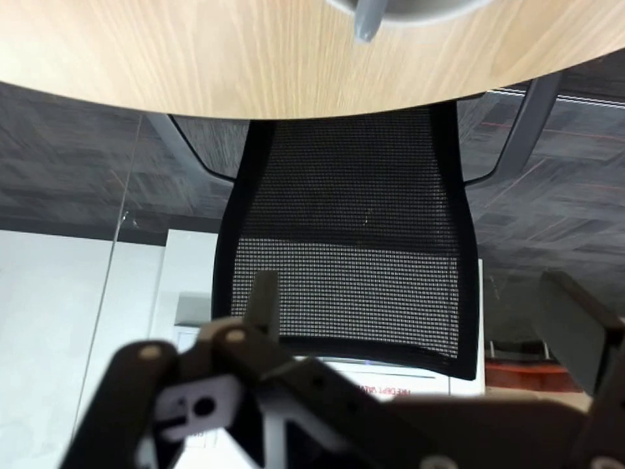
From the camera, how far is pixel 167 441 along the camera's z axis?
0.11 meters

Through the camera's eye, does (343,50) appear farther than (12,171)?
No

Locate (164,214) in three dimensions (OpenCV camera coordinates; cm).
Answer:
(-94.2, -12.6, 304.9)

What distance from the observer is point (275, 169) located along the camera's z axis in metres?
0.83

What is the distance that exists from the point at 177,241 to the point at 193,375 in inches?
126.76

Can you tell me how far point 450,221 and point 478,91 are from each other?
0.42 meters

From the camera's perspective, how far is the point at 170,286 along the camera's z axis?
121.79 inches

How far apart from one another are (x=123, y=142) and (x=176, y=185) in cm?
46.0

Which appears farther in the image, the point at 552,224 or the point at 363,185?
the point at 552,224

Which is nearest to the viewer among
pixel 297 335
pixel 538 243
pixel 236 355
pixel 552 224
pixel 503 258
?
pixel 236 355

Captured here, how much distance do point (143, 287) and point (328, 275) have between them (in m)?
2.70

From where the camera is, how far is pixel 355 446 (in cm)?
7.4

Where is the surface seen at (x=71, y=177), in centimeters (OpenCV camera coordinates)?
(-129.9, -30.8, 259.6)

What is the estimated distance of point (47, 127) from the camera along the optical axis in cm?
208.6

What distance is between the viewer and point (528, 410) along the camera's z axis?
0.304 feet

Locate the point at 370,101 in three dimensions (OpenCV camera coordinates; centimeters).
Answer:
(5.2, -11.8, 42.4)

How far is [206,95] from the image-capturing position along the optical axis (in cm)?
44.5

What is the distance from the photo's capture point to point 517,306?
4380mm

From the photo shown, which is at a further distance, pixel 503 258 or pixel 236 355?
pixel 503 258

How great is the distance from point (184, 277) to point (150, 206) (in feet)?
1.72

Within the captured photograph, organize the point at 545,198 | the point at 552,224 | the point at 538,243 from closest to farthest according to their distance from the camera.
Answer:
the point at 545,198
the point at 552,224
the point at 538,243

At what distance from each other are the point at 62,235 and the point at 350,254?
10.141ft

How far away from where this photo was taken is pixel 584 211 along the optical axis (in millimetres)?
2630
